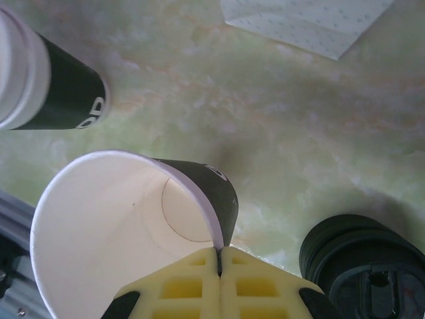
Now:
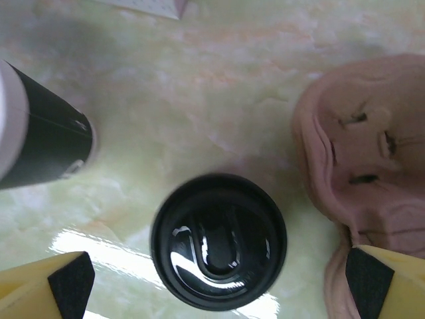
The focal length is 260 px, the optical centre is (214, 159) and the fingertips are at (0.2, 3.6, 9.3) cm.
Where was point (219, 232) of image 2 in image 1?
[387, 289]
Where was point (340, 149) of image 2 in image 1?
out of view
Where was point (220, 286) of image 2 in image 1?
out of view
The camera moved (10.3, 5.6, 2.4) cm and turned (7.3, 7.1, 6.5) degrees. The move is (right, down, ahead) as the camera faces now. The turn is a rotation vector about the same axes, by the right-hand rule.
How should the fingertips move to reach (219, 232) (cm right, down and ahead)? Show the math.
Match in image 1: (387, 289)
Lens distortion: small
With the camera's turn undone = (387, 289) rotated by (-7.3, -7.1, -6.5) degrees = (368, 302)
Shift in x = 368 - 219 = 149 px
Pixels from centre = 368 - 214 = 154 px
Depth = (focal length · move right - pixels from centre · move ahead) / shift = (260 · 10.3 - 154 · 2.4) / 149 = (2678 - 369.6) / 149 = 2308.4 / 149 = 15.5 cm
Right of the camera = (x - centre x) · depth / focal length = (219 - 214) · 15.5 / 260 = 0.3 cm
Down from the camera = (y - centre y) · depth / focal length = (232 - 159) · 15.5 / 260 = 4.4 cm
Offset = (right, down, depth) - fingertips = (0.3, 4.4, 15.5) - (0.2, 3.6, 9.3) = (0.1, 0.8, 6.2) cm
Would the fingertips close on that exact spot? no
